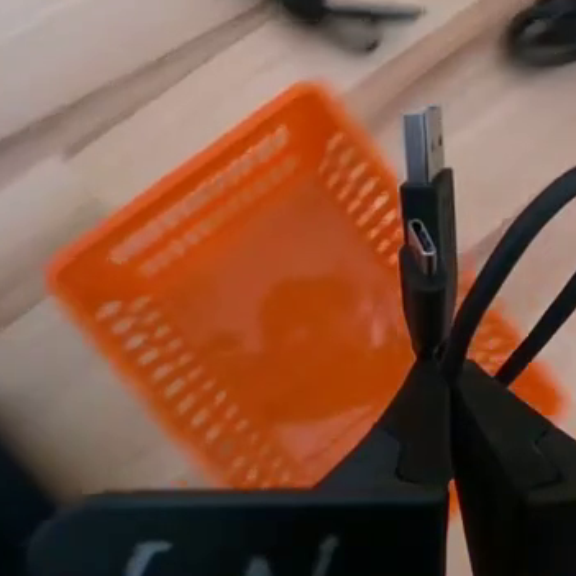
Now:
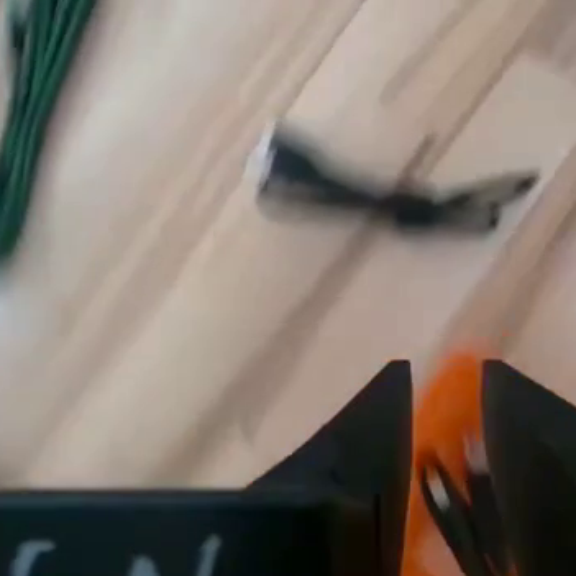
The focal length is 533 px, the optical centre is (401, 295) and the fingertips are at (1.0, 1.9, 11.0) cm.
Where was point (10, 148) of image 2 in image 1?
out of view
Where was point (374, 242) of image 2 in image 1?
[261, 16]
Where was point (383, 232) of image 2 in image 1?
[272, 11]
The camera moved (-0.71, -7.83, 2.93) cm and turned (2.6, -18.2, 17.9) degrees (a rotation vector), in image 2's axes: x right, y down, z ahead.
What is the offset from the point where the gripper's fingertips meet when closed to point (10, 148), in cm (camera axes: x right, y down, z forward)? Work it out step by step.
Match in image 1: out of view, so can't triangulate
Depth by eye ≈ 24.5 cm
Right of the camera ≈ -18.2 cm
Down from the camera ≈ -6.8 cm
From the fingertips = (right, down, depth) - fingertips = (-18.2, -6.8, 24.5) - (1.0, 1.9, 11.0) = (-19.2, -8.7, 13.5) cm
Between the fingers? no
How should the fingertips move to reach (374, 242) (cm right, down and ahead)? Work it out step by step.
Match in image 1: (261, 16)
Lens distortion: small
With the camera's turn undone = (261, 16) rotated by (-2.6, 18.2, -17.9) degrees = (363, 86)
Shift in y = 86 - 242 = -156 px
Pixels from centre = 86 - 295 = -209 px
Depth = (focal length * move down - pixels from centre * move ahead) / shift = (533 * (-7.83) - (-209) * 2.93) / (-156) = (-4173.39 - (-612.37)) / (-156) = -3561.02 / (-156) = 22.8 cm
Right of the camera = (x - centre x) * depth / focal length = (374 - 401) * 22.8 / 533 = -1.2 cm
Down from the camera = (y - centre y) * depth / focal length = (242 - 295) * 22.8 / 533 = -2.3 cm
From the fingertips = (right, down, depth) - fingertips = (-1.2, -2.3, 22.8) - (1.0, 1.9, 11.0) = (-2.2, -4.2, 11.8) cm
Between the fingers? no
